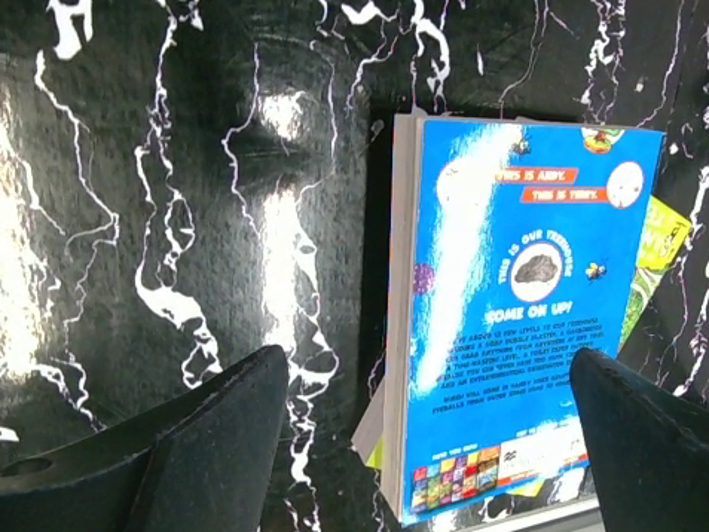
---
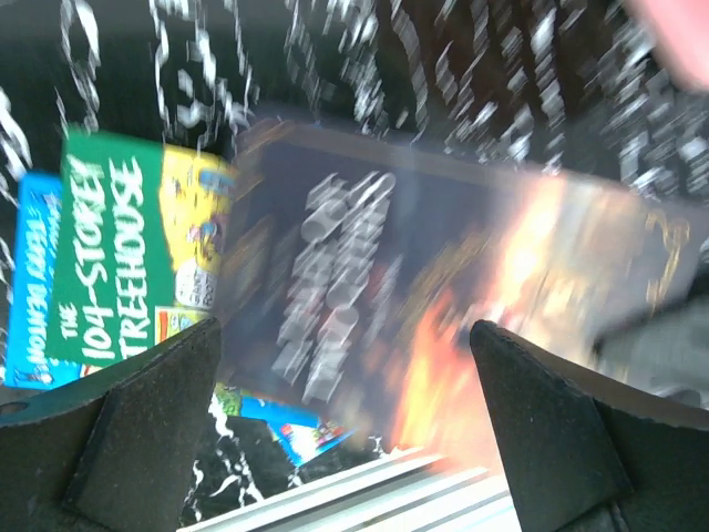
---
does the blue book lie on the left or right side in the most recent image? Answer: left
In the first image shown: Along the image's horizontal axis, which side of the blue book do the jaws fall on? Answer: left
